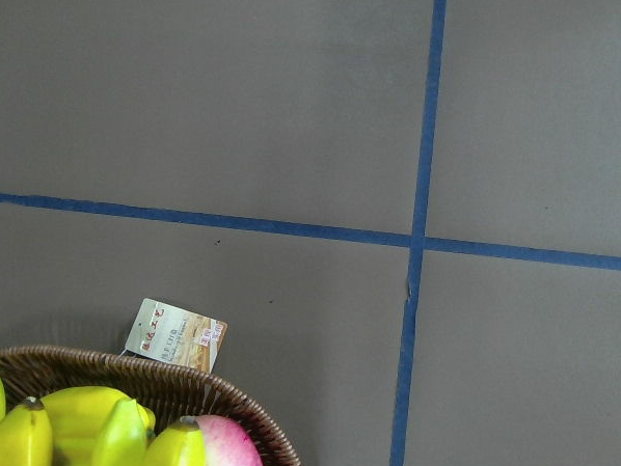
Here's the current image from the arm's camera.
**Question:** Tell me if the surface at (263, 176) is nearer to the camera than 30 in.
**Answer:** yes

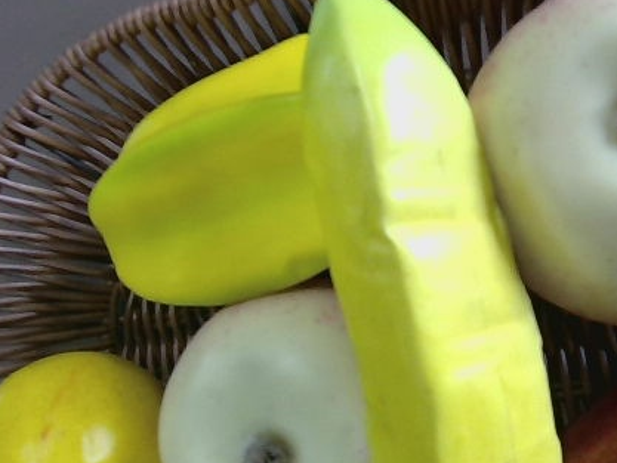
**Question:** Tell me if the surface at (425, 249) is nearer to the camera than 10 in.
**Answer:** yes

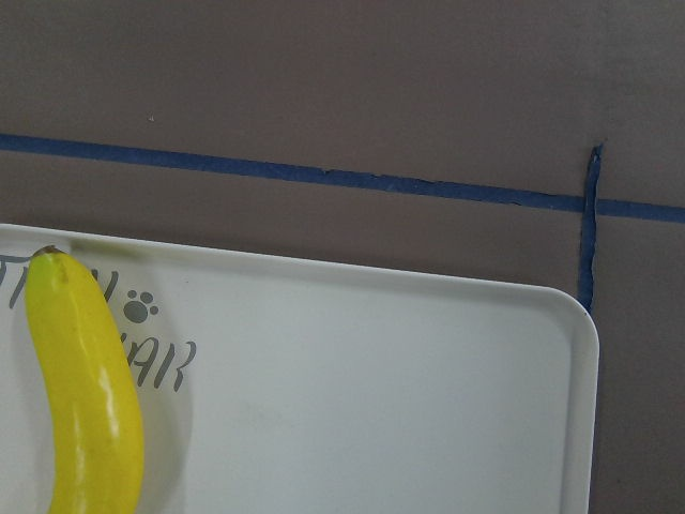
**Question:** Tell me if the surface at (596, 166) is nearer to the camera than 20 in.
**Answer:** yes

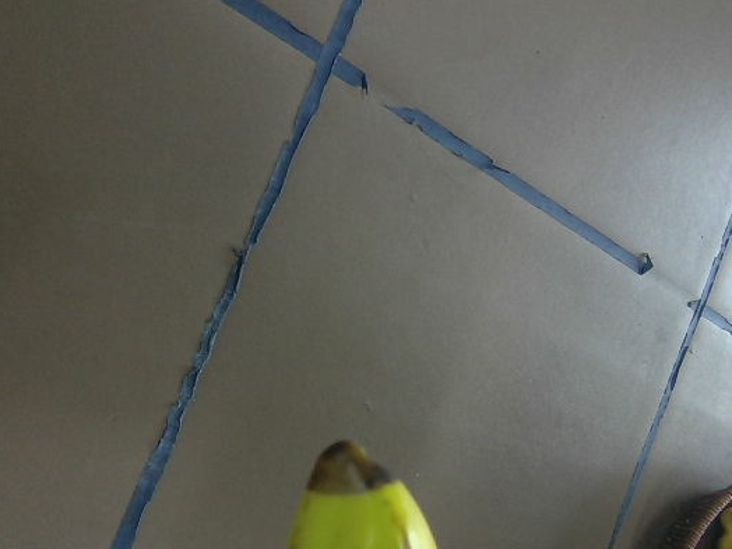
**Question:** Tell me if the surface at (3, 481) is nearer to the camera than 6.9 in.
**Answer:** no

